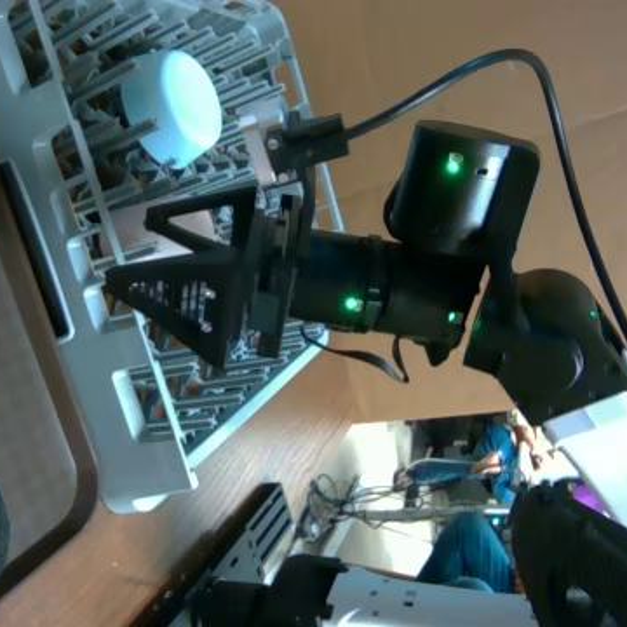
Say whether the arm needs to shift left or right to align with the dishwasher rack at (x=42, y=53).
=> Left.
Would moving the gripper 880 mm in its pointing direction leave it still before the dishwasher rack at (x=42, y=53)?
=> Nope.
